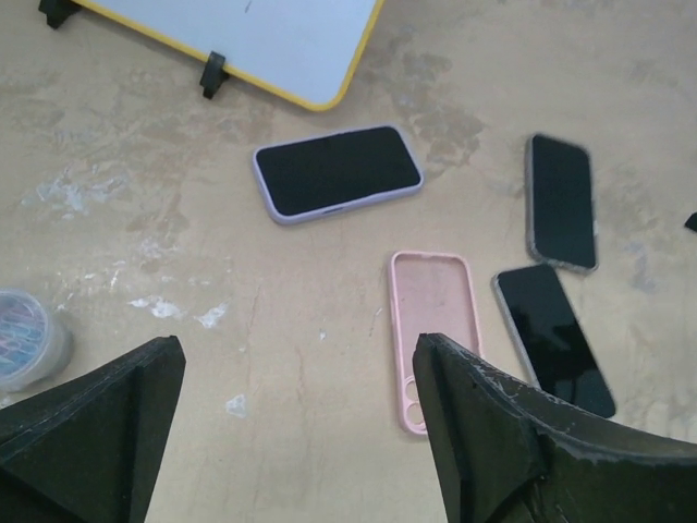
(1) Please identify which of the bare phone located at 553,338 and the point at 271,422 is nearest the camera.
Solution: The point at 271,422
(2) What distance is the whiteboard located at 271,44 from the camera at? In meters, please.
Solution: 0.40 meters
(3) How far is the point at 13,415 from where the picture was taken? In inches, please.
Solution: 3 inches
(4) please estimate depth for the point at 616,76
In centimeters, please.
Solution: 60 centimeters
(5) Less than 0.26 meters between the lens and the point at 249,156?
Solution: No
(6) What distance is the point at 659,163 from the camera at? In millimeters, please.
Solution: 562 millimeters
